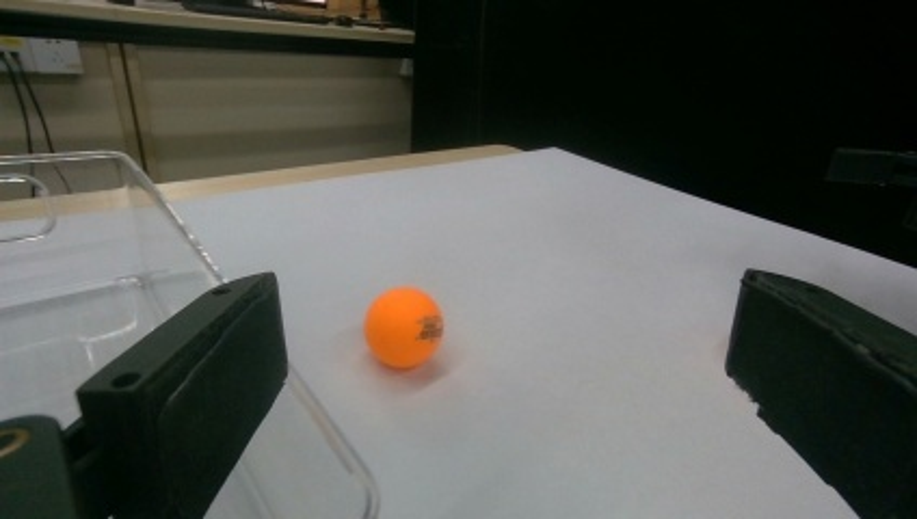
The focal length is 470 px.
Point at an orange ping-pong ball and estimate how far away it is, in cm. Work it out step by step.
Pixel: (403, 327)
Opposite edges: (386, 291), (420, 361)
Apparent span = √((420 - 386)² + (361 - 291)²) = 78 px
Physical span ≈ 3.8 cm
Distance = focal length × physical span / apparent span = 470 × 3.8 / 78 = 22.9 cm
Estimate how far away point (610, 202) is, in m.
0.515
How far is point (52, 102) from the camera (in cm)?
112.2
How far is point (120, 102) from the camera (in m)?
1.210
